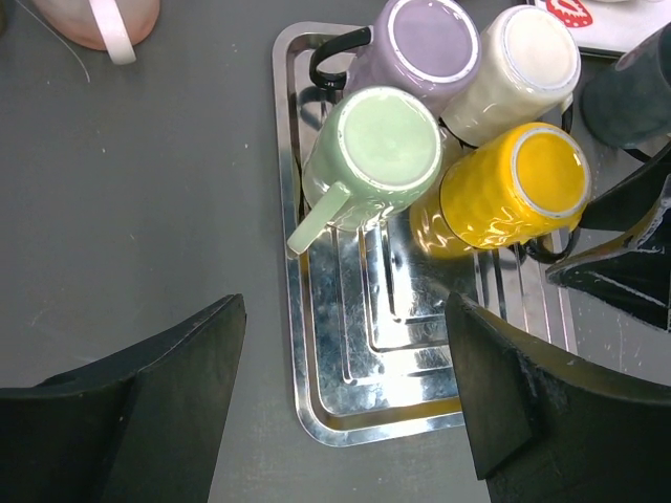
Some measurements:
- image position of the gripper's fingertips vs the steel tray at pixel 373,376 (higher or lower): higher
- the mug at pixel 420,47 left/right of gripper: right
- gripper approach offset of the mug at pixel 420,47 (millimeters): 210
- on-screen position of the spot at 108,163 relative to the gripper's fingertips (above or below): above
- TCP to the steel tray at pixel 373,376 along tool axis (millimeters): 55
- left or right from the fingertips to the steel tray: right
